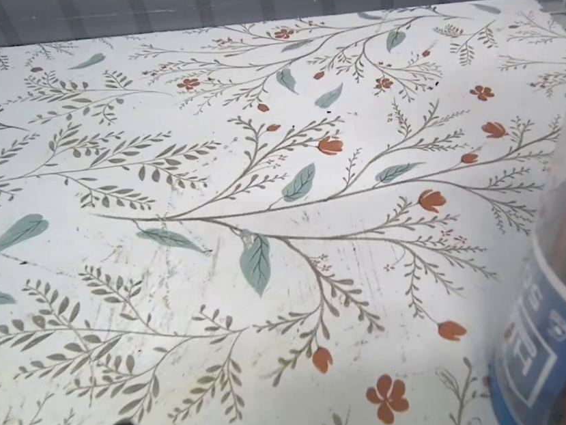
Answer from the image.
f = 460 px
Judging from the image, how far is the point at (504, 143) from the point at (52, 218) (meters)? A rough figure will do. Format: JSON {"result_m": 0.26}
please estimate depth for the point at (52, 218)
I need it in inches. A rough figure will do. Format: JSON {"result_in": 11}
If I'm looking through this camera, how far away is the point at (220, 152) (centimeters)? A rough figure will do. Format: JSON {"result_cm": 29}
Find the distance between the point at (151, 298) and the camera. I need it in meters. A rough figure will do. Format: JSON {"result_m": 0.23}
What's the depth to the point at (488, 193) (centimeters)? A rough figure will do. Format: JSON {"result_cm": 24}
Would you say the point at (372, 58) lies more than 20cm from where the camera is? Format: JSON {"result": true}
